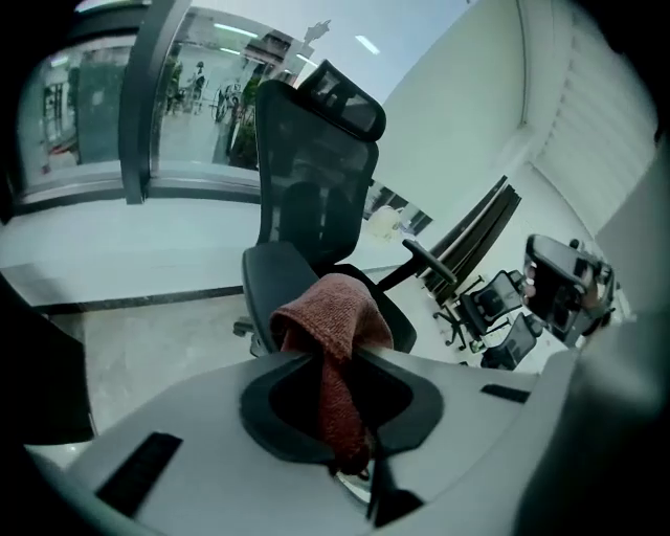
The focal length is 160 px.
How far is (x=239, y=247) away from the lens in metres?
0.546

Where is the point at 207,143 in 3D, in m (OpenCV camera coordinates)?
(-0.581, -0.566, 0.492)

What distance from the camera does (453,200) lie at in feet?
4.990

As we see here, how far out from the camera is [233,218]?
1.931 feet

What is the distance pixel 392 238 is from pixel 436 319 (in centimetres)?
121.0

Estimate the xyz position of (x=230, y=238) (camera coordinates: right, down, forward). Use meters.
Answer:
(-0.397, -0.112, 0.535)

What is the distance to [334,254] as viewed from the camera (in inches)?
27.12

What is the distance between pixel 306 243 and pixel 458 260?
7.143 ft

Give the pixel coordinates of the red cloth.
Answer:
(333, 313)

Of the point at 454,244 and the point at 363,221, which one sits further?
the point at 454,244

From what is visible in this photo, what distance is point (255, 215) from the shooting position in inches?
26.16

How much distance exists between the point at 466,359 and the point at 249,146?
2985 millimetres

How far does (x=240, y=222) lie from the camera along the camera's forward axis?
59.4cm

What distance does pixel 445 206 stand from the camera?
61.32 inches

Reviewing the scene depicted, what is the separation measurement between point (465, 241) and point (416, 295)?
1.004 m

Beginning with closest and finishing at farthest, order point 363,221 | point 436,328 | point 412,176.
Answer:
point 412,176
point 363,221
point 436,328

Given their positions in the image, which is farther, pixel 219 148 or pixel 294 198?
pixel 219 148

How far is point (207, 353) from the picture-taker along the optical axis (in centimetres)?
55.2
